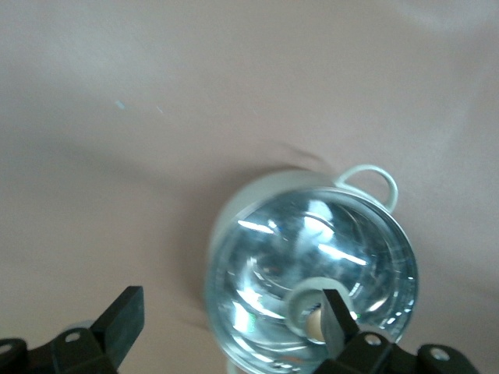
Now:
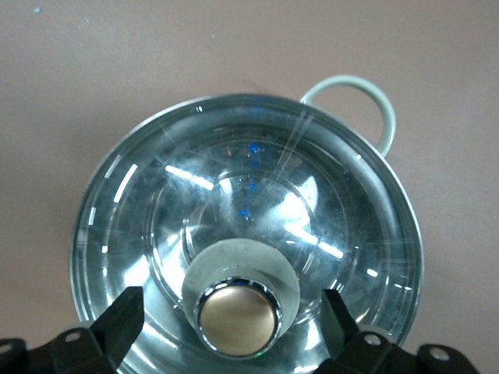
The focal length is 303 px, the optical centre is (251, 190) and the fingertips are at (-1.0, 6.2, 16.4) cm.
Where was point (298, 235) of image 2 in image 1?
[332, 253]
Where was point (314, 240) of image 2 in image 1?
[343, 254]
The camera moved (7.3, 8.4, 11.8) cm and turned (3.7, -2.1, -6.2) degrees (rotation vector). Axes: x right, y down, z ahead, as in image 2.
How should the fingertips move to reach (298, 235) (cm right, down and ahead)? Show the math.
Match in image 1: (332, 253)
Lens distortion: small
Corrected for the turn = (332, 253) rotated by (-3.7, 2.1, 6.2) degrees = (337, 284)
Shift in y = 284 - 235 = 49 px
Pixels from centre = 284 - 190 = 94 px
Depth = (focal length * move down - pixels from centre * move ahead) / shift = (303 * 8.4 - 94 * 11.8) / 49 = (2545.2 - 1109.2) / 49 = 1436 / 49 = 29.3 cm
Right of the camera = (x - centre x) * depth / focal length = (298 - 251) * 29.3 / 303 = 4.5 cm
Down from the camera = (y - centre y) * depth / focal length = (235 - 190) * 29.3 / 303 = 4.4 cm
Offset = (right, down, depth) - fingertips = (4.5, 4.4, 29.3) - (-1.0, 6.2, 16.4) = (5.5, -1.8, 12.9) cm
Is that point where the fingertips would close? no
